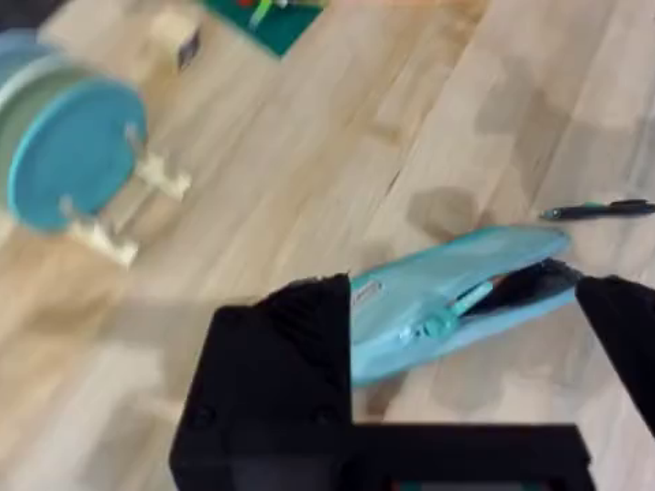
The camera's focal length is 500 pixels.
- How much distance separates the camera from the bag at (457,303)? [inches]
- 13.0 in.
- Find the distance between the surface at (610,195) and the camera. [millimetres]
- 514 mm.
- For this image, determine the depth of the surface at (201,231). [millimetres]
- 407 mm.
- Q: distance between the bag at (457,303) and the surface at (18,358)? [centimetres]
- 30.7 cm.
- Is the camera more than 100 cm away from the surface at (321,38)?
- No.
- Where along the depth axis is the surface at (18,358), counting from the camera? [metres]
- 0.357 m.
